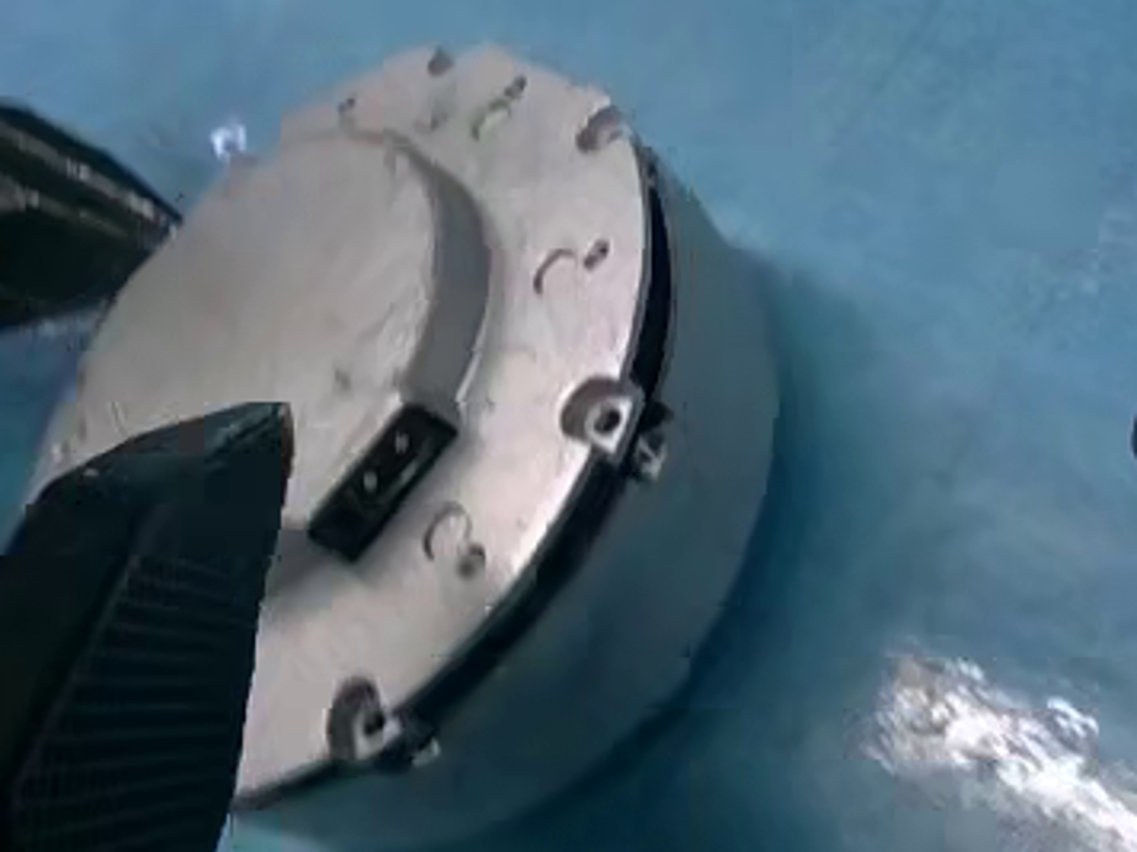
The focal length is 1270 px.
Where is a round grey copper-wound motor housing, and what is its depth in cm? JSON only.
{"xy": [506, 330], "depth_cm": 13.7}
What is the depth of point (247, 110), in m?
0.265
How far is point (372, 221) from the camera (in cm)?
14.5
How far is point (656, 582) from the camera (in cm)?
13.3
